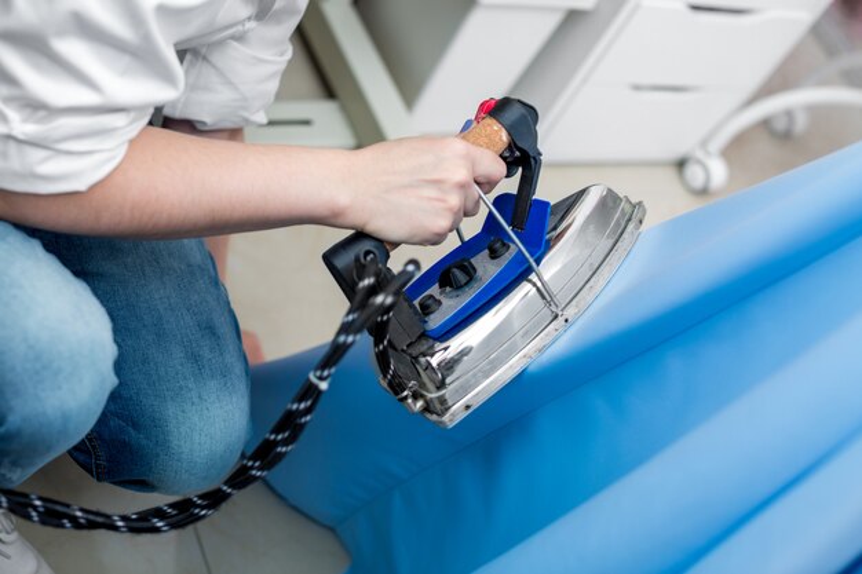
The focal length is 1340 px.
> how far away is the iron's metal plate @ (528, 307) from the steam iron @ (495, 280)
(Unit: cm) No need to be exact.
3 cm
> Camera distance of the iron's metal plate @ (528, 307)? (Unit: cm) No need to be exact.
88 cm
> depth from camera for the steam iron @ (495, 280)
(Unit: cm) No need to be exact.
89 cm
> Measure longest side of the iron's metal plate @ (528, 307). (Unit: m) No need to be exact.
0.20 m
